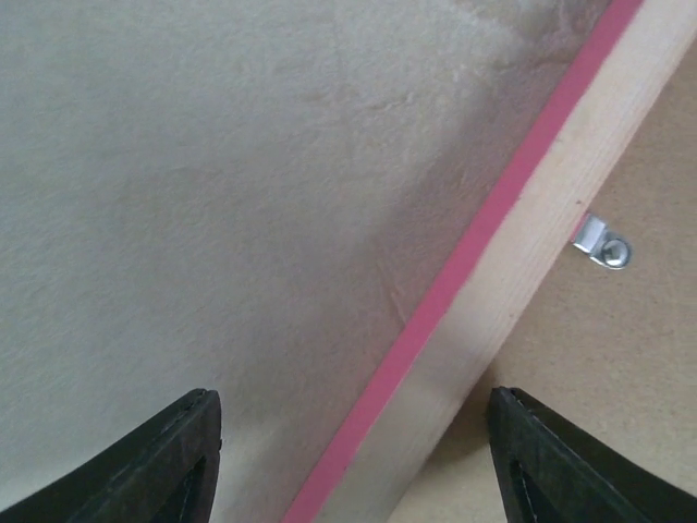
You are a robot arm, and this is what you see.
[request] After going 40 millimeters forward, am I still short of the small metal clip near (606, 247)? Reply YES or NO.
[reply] NO.
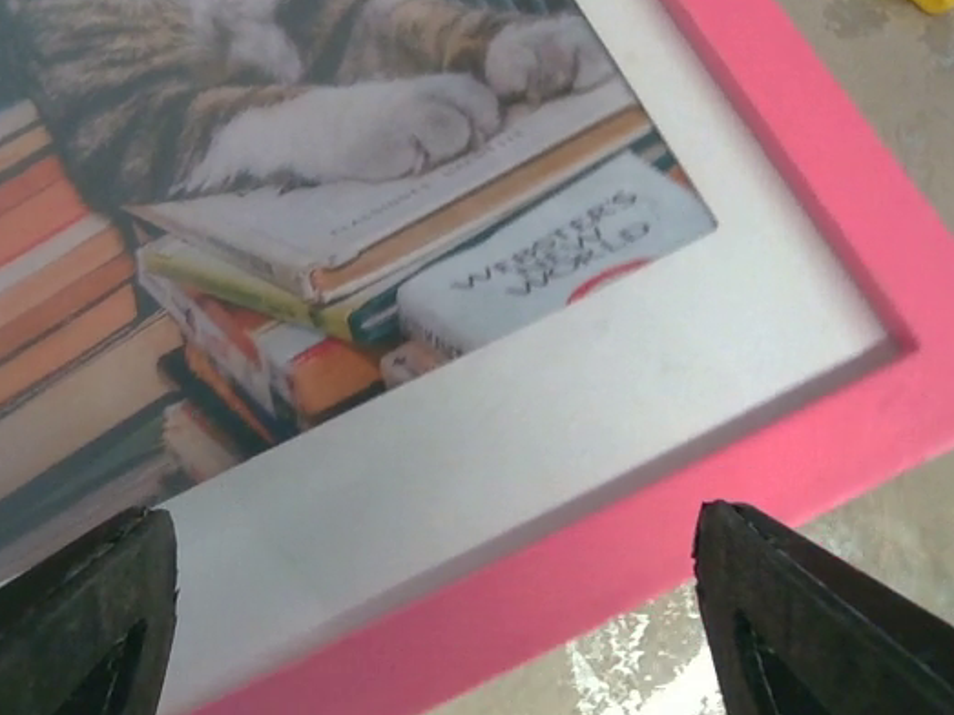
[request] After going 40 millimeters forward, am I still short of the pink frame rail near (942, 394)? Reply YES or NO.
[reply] YES.
